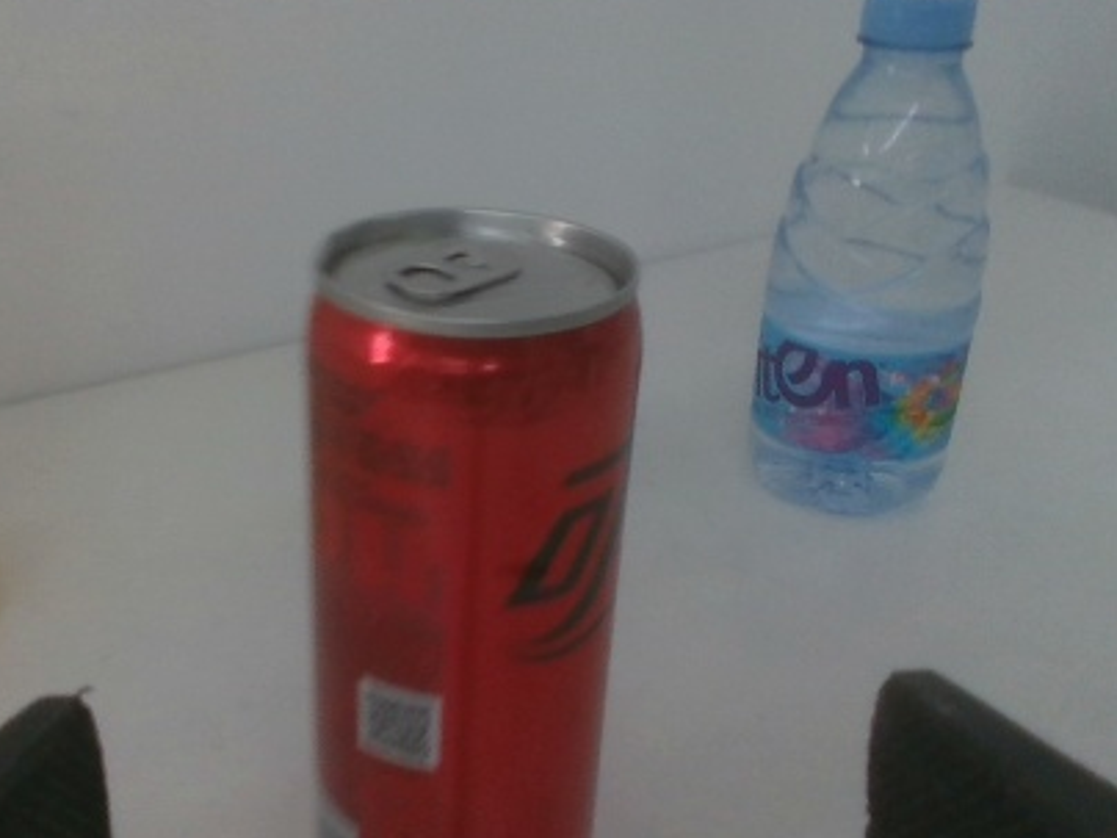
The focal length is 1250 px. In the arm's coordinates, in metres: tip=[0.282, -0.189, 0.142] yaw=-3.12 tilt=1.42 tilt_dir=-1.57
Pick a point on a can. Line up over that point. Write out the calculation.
Can: pixel (463, 582)
Spot straight below the gripper: below the picture
Offset right in the picture ≈ 0.002 m
Offset up in the picture ≈ 0.075 m
Picture right, in the arm's axes = (cos(yaw), sin(yaw)) = (cos(-3.12), sin(-3.12)) = (-1.000, -0.022)
Picture up, in the arm's axes = (-sin(yaw), cos(yaw)) = (0.022, -1.000)
Move = offset right × picture right + offset up × picture up = 0.002 × (-1.000, -0.022) + 0.075 × (0.022, -1.000) = (0.000, -0.075) m
Goal = tip + move = (0.282, -0.189) + (0.000, -0.075) = (0.282, -0.264) m
Distance to move = √(0.000² + (-0.075)²) = 0.075 m
Lined up already (within 0.02 m)? 0.075 ≥ 0.02, so no
